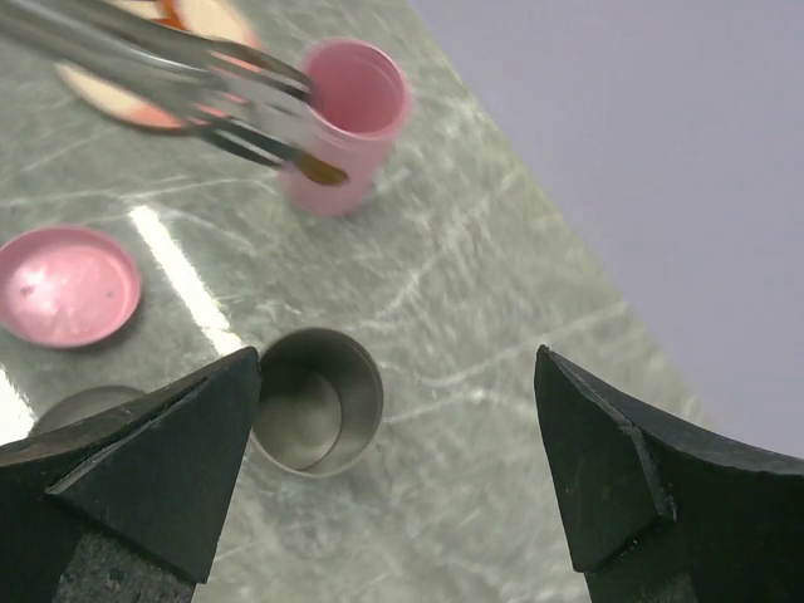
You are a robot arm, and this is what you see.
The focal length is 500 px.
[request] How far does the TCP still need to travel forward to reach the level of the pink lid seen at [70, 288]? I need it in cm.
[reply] 21
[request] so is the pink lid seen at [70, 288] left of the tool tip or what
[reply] yes
